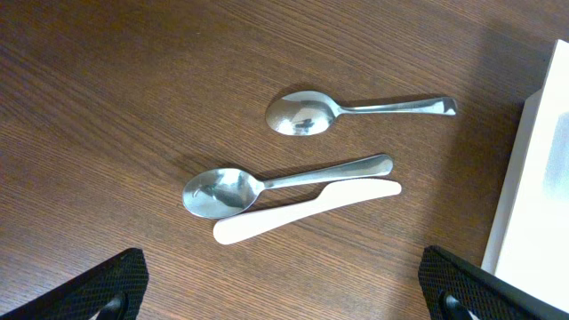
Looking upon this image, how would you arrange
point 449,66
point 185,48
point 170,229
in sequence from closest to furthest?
1. point 170,229
2. point 185,48
3. point 449,66

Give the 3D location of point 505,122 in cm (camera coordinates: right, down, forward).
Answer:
(22.6, -4.0, 29.4)

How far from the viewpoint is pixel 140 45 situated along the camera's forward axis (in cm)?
27.2

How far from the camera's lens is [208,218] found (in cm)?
25.5

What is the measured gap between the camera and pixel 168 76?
27.0cm

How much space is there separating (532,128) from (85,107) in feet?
1.276

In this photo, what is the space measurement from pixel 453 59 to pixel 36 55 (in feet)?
1.331

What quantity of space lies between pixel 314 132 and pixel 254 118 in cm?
5.7

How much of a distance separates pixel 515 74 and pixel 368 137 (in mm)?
179

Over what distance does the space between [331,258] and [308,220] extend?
39 mm

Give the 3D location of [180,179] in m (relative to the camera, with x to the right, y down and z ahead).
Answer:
(-0.095, 0.016, 0.258)

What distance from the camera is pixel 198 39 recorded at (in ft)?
0.911

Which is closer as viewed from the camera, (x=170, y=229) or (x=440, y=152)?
(x=170, y=229)

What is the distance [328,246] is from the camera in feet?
0.856

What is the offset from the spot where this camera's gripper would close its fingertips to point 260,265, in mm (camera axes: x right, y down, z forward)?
(-22, 58, 159)

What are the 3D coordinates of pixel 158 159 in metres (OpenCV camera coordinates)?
(-0.114, -0.001, 0.259)

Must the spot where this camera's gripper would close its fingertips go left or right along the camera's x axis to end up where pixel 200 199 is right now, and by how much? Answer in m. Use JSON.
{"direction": "left", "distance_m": 0.068}

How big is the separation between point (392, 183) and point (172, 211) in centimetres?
20.3

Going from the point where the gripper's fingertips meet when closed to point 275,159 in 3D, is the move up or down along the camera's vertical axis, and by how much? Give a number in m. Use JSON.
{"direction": "up", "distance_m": 0.035}

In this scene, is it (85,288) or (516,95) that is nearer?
(85,288)

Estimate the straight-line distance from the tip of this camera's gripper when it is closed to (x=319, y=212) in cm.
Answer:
17.2

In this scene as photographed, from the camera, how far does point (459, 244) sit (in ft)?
0.893

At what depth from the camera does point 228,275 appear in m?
0.251

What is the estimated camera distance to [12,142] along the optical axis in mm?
250

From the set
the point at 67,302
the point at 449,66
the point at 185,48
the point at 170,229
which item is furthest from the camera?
the point at 449,66

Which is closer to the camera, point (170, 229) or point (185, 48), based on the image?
point (170, 229)

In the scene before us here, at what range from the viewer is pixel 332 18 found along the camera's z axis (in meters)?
0.293
